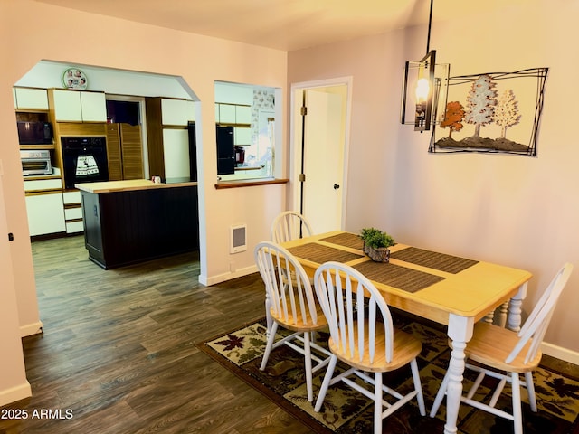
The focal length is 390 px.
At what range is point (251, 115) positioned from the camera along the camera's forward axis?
7902 millimetres

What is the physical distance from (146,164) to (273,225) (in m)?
4.48

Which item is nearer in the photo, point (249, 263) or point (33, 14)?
point (33, 14)

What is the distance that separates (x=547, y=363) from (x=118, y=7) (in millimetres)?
3924

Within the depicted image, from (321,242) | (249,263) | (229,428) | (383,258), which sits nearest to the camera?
(229,428)

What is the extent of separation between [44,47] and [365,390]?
3.13 metres

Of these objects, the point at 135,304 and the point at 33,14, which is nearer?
the point at 33,14

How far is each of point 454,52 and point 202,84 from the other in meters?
2.20

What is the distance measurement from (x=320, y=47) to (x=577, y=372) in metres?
3.41

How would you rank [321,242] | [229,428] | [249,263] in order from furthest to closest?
[249,263], [321,242], [229,428]

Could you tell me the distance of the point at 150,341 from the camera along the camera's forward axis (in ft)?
9.44

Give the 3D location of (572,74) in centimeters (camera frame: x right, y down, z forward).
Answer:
(179, -90, 244)

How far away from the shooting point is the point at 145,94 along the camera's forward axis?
21.5 feet

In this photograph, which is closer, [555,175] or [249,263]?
[555,175]

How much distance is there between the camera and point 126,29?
3.12m

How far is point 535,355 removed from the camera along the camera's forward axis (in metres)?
1.86

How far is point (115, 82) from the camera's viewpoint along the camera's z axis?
6215 millimetres

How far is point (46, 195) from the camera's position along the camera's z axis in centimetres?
556

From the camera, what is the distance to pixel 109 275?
4.21 m

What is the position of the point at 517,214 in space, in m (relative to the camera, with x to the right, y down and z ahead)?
(1.62, -0.02, 2.75)

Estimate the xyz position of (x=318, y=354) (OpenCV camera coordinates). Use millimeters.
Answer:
(206, 966, 2705)

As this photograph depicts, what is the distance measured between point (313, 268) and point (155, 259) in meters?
2.94

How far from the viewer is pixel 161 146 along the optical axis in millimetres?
6527
